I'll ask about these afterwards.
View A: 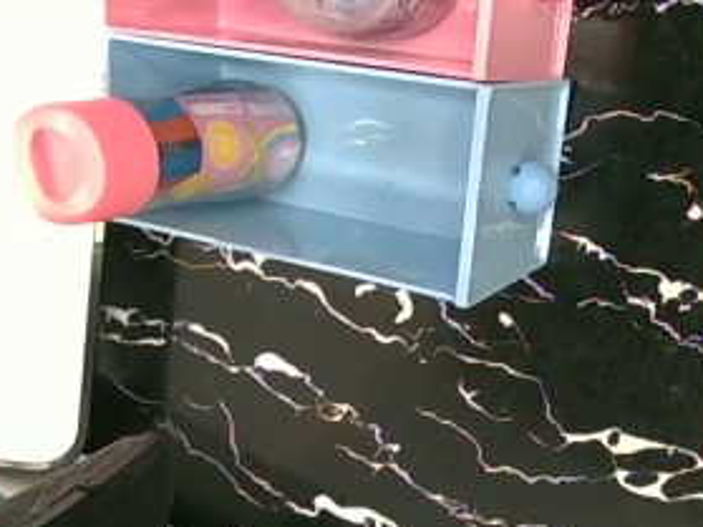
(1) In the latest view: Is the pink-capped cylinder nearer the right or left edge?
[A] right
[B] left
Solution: [B]
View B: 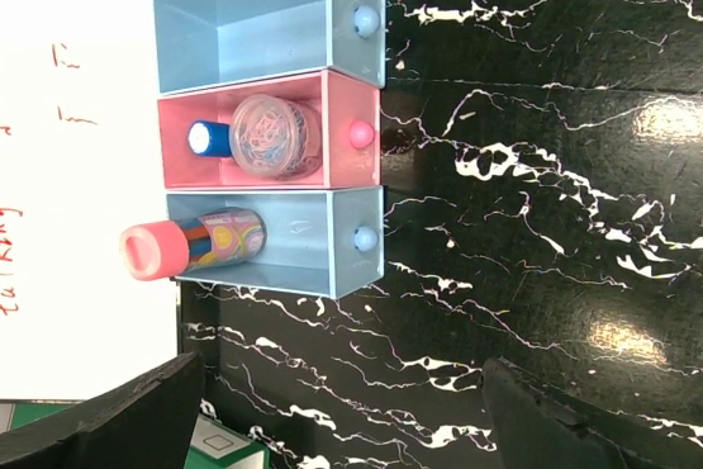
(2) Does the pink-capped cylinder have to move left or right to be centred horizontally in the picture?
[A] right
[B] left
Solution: [A]
